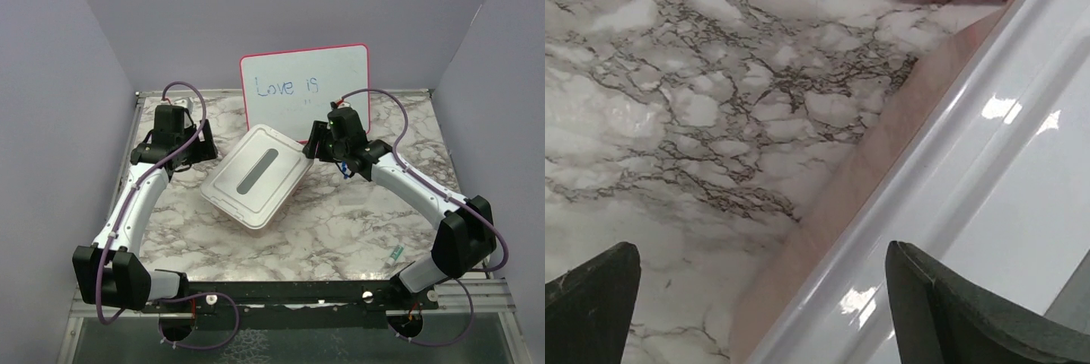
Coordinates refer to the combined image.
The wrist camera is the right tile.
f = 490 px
The pink tub seen at (837, 198) is positioned to the gripper's right.
Measured from the camera, the pink tub seen at (837, 198) is 338 mm away.
